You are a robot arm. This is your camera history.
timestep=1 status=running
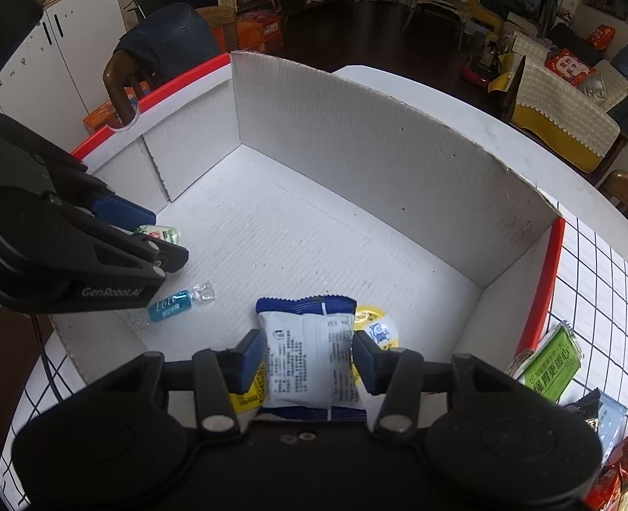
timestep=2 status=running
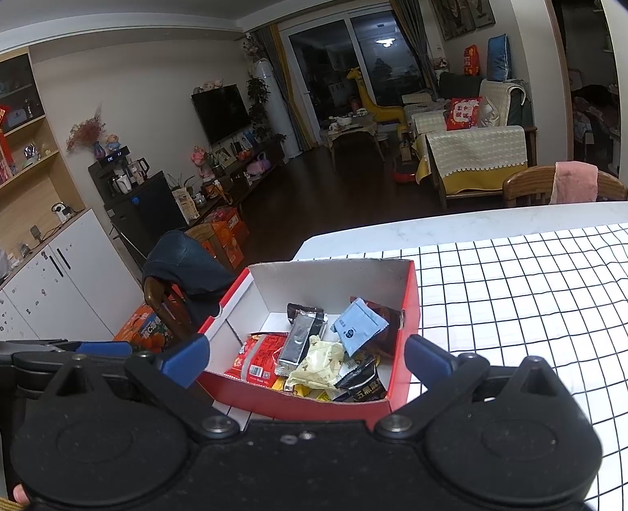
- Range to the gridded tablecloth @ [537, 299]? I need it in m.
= 0.375
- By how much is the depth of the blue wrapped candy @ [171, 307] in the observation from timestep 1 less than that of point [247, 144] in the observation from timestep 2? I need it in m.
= 3.784
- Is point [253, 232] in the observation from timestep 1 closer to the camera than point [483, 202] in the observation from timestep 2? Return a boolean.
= True
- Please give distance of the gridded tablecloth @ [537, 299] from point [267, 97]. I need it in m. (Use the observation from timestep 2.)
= 4.667
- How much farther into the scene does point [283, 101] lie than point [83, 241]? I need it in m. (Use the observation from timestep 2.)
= 2.913
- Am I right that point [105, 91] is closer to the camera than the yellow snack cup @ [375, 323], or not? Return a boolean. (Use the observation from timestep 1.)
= False
